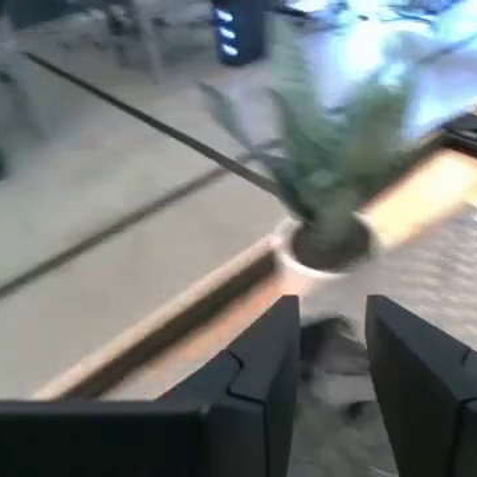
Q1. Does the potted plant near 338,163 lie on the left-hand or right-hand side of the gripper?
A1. right

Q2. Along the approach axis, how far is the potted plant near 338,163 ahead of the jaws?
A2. about 0.19 m

